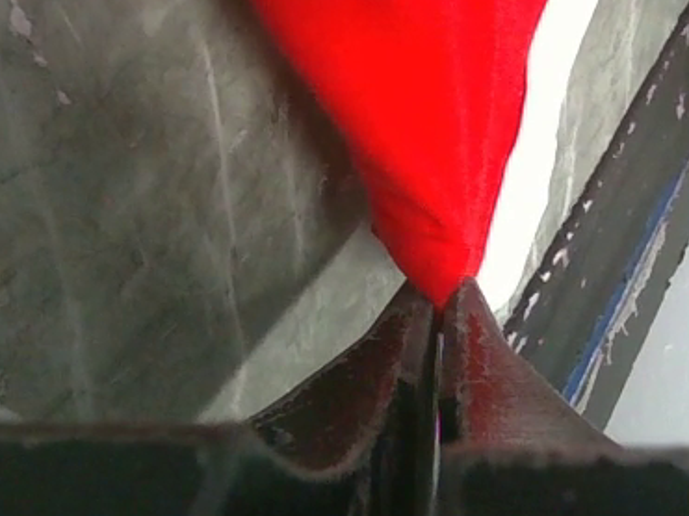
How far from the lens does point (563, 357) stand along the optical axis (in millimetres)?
276

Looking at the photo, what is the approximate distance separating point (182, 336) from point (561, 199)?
14.5 centimetres

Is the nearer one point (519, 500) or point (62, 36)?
point (519, 500)

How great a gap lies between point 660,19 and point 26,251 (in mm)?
243

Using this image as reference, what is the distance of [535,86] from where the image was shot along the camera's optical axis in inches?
8.14

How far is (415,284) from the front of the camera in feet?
0.456

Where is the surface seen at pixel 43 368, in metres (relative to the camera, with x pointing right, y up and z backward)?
(-0.040, -0.015, -0.117)

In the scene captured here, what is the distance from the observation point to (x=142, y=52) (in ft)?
0.376

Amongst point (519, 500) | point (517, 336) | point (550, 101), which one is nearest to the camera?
point (519, 500)

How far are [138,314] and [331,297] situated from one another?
0.046 metres

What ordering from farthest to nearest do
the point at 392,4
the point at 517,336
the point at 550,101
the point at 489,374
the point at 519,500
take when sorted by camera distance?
the point at 517,336 > the point at 550,101 > the point at 392,4 > the point at 489,374 > the point at 519,500

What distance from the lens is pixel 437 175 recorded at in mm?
130

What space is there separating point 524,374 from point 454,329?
1.8cm

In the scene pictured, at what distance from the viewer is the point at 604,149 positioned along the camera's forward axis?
260 millimetres

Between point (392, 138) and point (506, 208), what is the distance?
3.58 inches

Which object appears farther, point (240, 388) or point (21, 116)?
point (240, 388)

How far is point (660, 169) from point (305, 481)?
12.05 inches

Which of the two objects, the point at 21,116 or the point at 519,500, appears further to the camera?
the point at 21,116

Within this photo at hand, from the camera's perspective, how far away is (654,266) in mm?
328

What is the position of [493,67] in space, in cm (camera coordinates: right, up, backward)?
(2.7, 3.4, -14.1)

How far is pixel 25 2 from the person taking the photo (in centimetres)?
10.0

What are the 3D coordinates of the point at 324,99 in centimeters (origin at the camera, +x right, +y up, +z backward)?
(-0.3, 2.5, -12.5)

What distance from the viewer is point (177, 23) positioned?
117 millimetres
